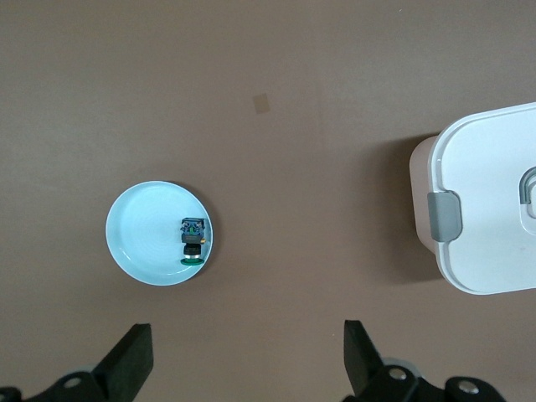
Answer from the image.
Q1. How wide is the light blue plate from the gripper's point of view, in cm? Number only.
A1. 18

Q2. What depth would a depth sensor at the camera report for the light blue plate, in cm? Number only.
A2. 57

